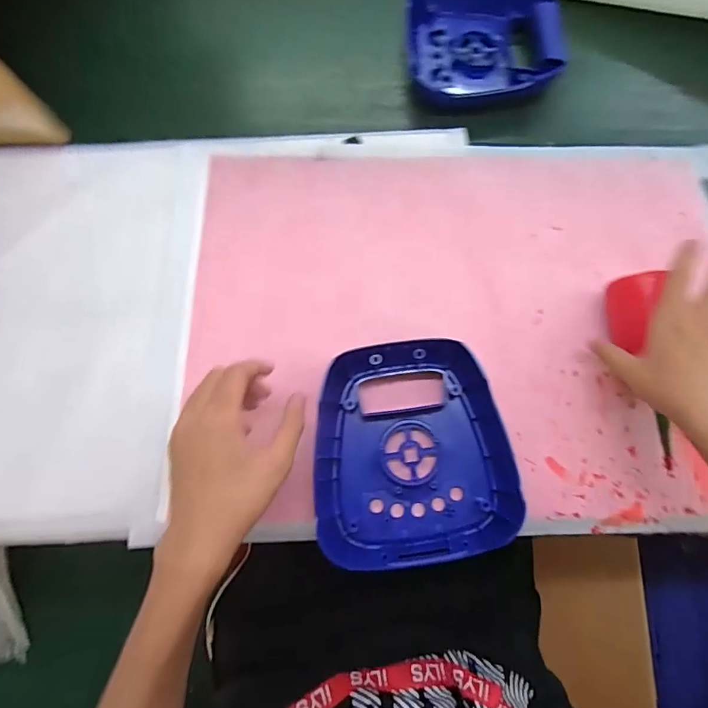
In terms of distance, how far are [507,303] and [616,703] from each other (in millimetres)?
735

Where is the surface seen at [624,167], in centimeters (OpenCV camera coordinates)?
(29.8, -20.6, 46.8)

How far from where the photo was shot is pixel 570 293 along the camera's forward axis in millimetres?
442

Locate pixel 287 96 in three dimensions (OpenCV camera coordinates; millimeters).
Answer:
(-156, -616, 1066)

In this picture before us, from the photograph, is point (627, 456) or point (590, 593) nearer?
point (627, 456)

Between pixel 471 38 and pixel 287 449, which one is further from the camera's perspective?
pixel 471 38

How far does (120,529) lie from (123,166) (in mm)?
362

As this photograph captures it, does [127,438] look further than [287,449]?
Yes

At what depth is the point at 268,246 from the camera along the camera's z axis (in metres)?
0.487

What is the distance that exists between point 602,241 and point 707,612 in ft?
2.519

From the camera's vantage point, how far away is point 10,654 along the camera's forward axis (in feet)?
3.465

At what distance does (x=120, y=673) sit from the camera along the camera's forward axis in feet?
1.081

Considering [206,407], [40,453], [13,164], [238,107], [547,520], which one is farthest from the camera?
[238,107]

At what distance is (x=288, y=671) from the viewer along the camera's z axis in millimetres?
513

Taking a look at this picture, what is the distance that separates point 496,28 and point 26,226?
56.9cm

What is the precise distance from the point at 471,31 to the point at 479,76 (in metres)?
0.066

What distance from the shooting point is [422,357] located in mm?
412

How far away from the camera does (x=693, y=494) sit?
1.295 ft

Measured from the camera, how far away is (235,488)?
1.027ft

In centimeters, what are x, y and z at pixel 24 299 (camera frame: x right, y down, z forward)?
(-31.8, -5.6, 46.9)

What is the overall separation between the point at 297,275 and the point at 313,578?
1.139 feet

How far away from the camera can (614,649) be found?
2.514 feet

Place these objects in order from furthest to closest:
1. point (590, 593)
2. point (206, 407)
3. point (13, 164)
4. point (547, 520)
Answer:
1. point (590, 593)
2. point (13, 164)
3. point (547, 520)
4. point (206, 407)
